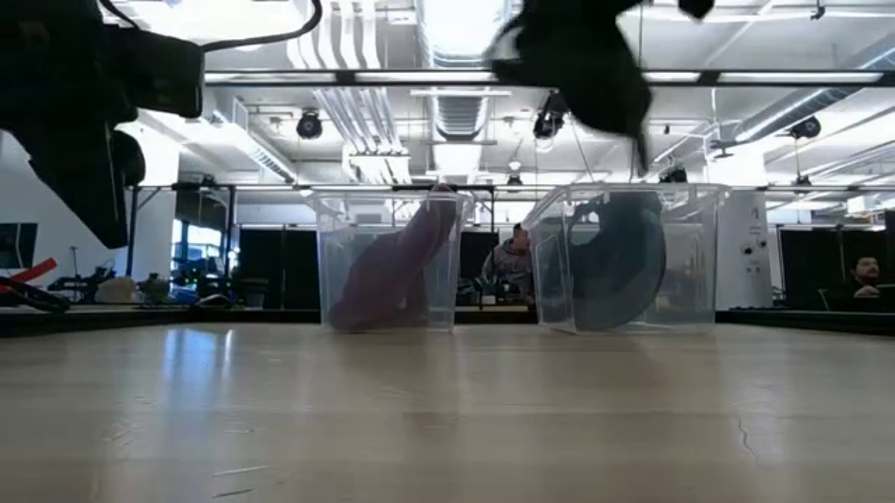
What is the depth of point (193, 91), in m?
0.319
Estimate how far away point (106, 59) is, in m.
0.275
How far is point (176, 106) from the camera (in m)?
0.331
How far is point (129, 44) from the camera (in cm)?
28.6
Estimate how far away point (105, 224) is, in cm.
28.2
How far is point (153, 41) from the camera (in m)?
0.293
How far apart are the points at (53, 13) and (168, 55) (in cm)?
6.6
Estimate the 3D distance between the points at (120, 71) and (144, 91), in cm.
1.8
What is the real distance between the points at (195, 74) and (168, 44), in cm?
2.4
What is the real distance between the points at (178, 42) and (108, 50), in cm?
4.1
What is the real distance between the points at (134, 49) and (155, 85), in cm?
2.8
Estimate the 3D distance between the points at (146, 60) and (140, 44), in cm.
1.2
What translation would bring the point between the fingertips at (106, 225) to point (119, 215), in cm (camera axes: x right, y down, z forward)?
-0.7, -0.7, 2.0
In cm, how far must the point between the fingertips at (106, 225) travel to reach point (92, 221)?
2.2
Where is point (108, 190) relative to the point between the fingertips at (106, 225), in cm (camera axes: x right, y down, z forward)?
1.1, -1.9, -1.4
